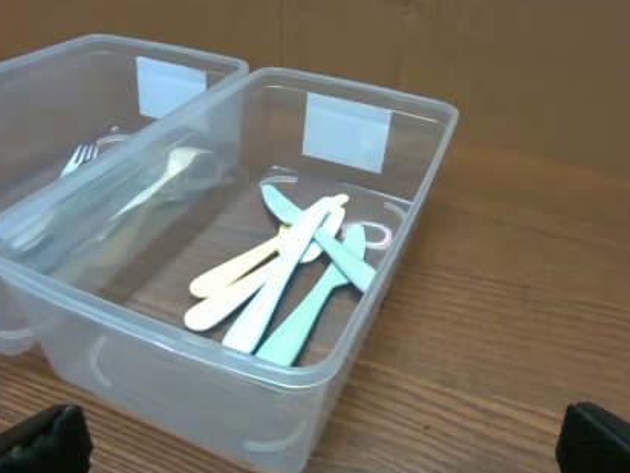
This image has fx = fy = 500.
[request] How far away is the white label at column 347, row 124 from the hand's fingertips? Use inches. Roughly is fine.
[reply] 15
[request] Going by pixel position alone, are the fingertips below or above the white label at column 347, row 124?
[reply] below
